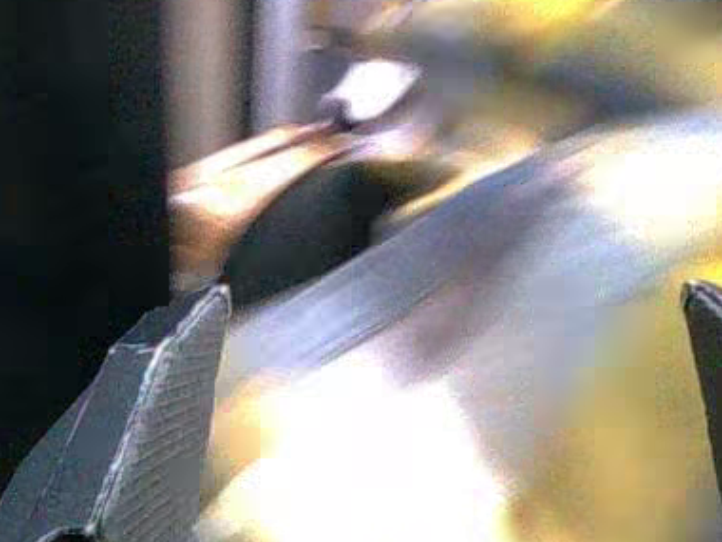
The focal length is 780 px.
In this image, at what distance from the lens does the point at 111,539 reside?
72mm

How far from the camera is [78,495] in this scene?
0.235ft

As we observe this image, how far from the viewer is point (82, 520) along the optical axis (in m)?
0.07

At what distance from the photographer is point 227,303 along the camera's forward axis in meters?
0.11

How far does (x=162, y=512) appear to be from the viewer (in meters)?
0.09

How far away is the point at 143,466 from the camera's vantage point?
7.9 centimetres

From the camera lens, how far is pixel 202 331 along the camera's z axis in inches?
3.97

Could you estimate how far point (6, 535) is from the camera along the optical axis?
6.9 cm
